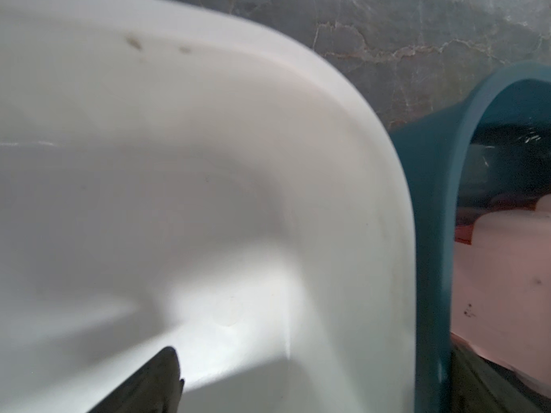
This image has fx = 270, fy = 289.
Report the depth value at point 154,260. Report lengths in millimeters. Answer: Around 108 mm
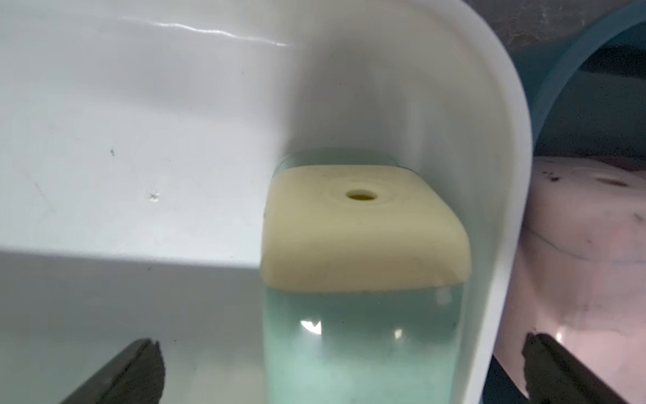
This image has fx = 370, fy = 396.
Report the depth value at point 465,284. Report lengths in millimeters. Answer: Around 92 mm
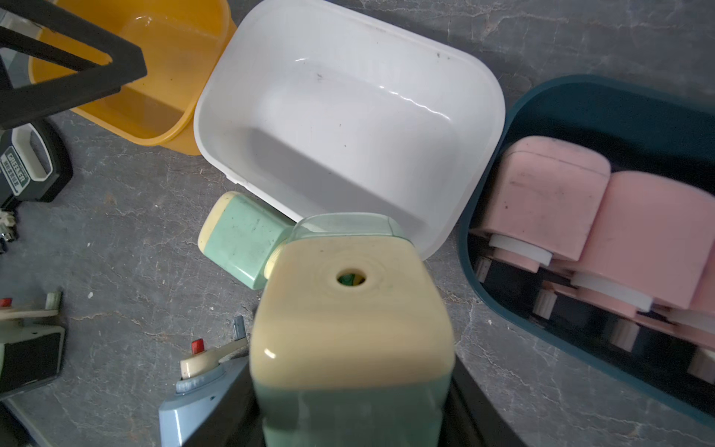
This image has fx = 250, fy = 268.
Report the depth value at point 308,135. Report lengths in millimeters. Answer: Around 275 mm
